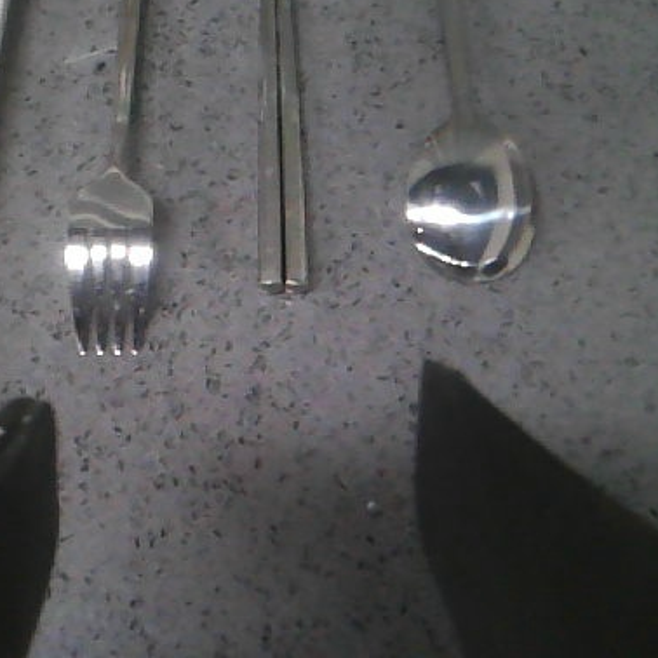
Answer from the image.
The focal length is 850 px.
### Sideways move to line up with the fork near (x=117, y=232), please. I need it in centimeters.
Probably 3 cm left.

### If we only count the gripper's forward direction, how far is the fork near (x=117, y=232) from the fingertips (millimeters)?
Around 131 mm to go.

